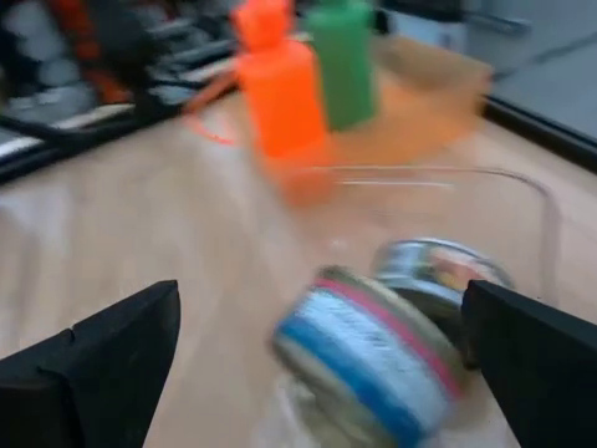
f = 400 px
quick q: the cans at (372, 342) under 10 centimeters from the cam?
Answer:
no
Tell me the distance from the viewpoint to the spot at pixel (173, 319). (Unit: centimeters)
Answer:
9.9
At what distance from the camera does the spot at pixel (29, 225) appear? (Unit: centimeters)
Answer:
51.8
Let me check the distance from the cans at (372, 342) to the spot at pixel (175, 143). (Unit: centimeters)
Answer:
52.6
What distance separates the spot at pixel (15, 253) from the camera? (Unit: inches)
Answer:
18.7
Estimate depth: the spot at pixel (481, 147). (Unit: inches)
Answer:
17.0
